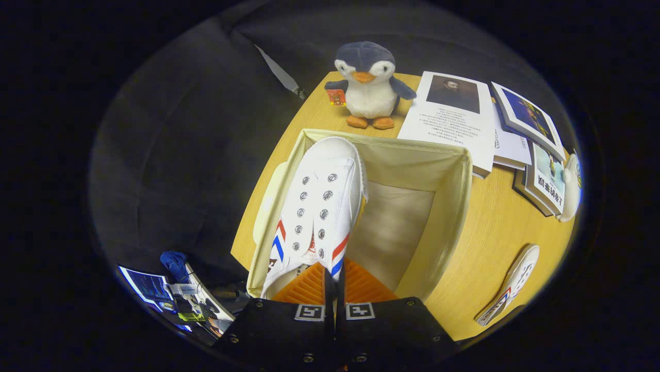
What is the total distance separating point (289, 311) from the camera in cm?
6.1

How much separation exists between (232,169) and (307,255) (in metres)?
0.774

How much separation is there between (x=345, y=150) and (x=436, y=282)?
164 millimetres

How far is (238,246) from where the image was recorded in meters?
0.430

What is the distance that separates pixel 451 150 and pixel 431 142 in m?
0.024

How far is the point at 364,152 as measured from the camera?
0.209 m

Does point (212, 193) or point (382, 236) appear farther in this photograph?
point (212, 193)

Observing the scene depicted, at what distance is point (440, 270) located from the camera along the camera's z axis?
0.382 feet

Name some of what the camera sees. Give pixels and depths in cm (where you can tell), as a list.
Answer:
- open box (454, 206): 14.0 cm
- table (490, 243)
- white shoe (317, 206): 13.9 cm

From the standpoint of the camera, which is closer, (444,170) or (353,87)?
(444,170)

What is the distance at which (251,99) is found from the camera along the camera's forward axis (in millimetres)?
608

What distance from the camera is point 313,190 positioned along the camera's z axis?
0.147 meters

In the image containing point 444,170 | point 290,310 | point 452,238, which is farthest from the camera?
point 444,170

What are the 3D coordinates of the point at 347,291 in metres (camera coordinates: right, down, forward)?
(0.007, 0.071, 0.088)

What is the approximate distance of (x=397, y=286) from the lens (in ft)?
0.820

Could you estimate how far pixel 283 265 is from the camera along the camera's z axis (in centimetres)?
13.3

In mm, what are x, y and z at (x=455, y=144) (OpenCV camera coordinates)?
(189, -87, 210)

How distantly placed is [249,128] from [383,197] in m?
0.729
